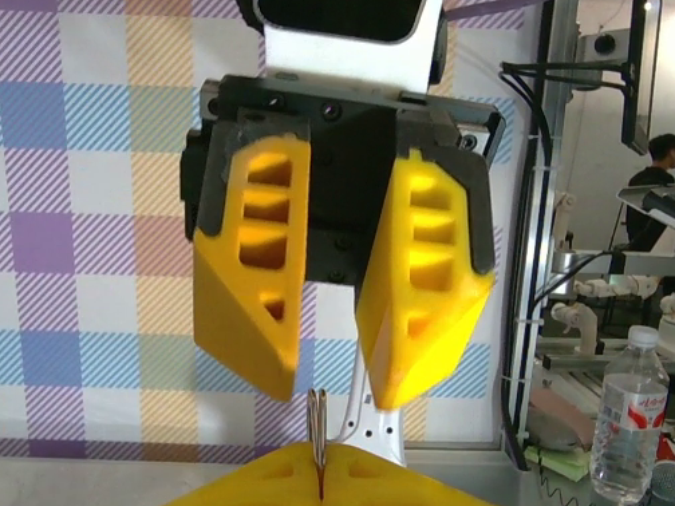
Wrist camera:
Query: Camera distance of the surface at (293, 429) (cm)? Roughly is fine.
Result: 80
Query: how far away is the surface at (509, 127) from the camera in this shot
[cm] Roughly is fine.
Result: 74
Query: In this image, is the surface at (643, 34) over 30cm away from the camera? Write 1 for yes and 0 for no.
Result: 1
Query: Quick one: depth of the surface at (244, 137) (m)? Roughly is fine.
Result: 0.14
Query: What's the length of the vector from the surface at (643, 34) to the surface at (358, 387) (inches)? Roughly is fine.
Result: 18
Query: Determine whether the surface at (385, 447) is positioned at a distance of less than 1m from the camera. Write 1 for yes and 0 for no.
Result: 1
